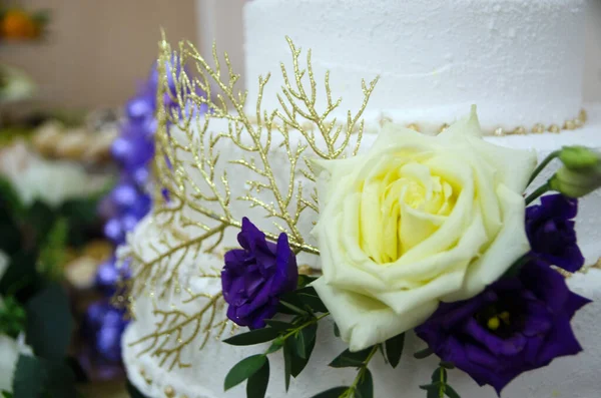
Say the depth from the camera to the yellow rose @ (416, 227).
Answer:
Around 32.7 centimeters.
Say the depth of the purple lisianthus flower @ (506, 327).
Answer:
Around 34.1 centimeters.
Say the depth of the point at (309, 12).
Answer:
Around 45.3 centimeters.
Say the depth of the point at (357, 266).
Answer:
Around 32.8 centimeters.
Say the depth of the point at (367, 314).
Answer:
Around 33.7 centimeters.
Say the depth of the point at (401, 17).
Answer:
Around 43.3 centimeters.
